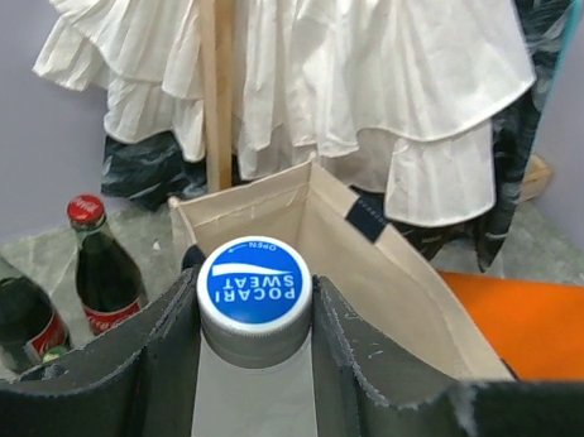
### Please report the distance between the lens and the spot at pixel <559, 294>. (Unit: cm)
I'd say 68.7 centimetres.

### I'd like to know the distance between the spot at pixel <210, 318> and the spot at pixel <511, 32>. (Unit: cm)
Estimated: 40.3 centimetres.

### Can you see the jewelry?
no

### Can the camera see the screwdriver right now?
no

